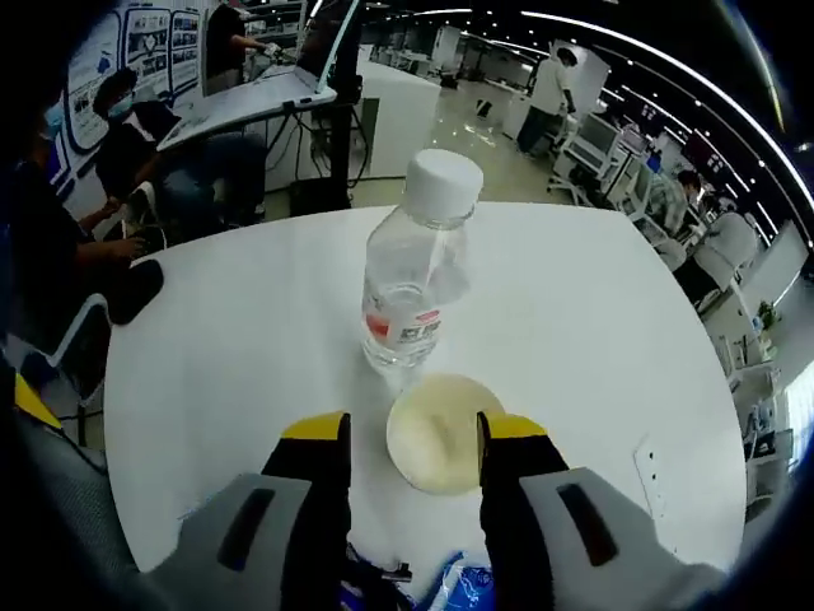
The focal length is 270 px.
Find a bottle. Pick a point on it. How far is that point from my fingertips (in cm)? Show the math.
Where the fingertips would meet: pixel (433, 410), depth ~ 12.8 cm
Bottle: pixel (416, 248), depth ~ 12.1 cm
Forward = object depth - fingertip depth = 12.1 - 12.8 = -0.7 cm
Right of the fingertips ~ -0.9 cm
Down from the fingertips ~ -7.9 cm
Straight-line distance = sqrt(forward**2 + right**2 + down**2) = sqrt((-0.7)**2 + (-0.9)**2 + (-7.9)**2) = 8.0 cm
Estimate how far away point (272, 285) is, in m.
0.250
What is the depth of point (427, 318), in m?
0.144
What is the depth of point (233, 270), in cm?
25.0
